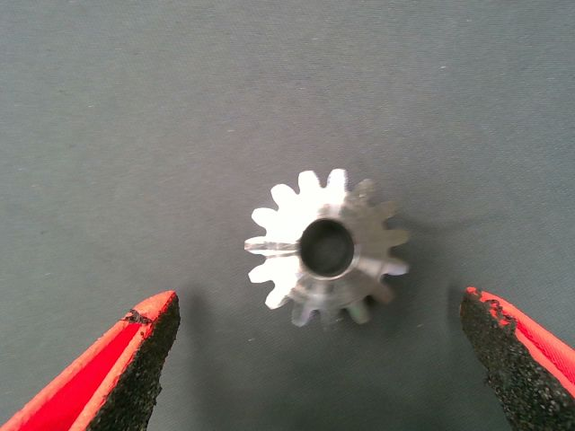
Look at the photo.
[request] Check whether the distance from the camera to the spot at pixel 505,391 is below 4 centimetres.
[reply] nope
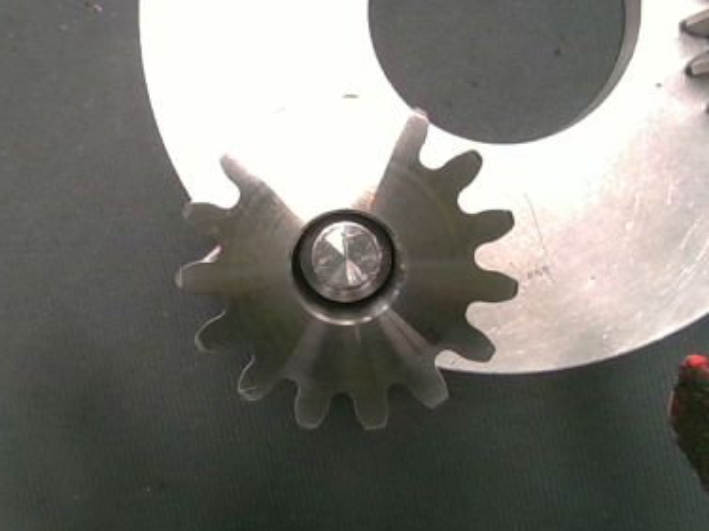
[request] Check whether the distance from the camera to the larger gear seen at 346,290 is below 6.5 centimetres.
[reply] nope
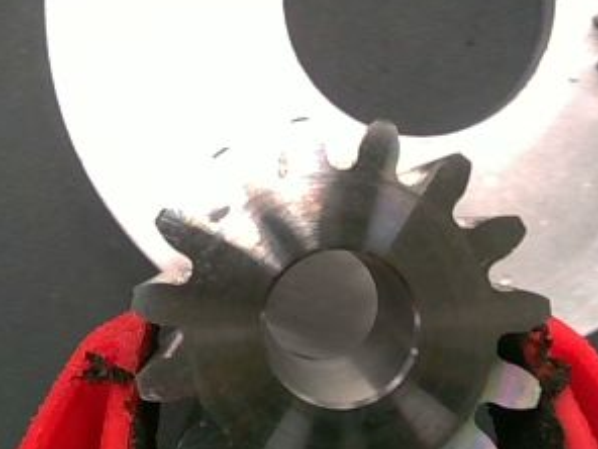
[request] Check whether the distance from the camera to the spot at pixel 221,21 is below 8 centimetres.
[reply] nope
